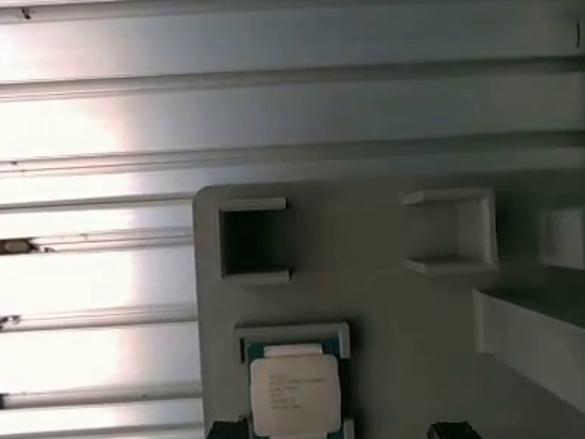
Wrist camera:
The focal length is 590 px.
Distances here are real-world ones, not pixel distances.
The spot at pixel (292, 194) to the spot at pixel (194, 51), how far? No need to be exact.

0.09 metres.

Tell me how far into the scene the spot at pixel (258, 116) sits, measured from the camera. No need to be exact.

0.30 metres.

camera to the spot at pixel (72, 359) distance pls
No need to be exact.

0.30 metres.

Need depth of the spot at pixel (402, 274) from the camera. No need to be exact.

0.30 metres.

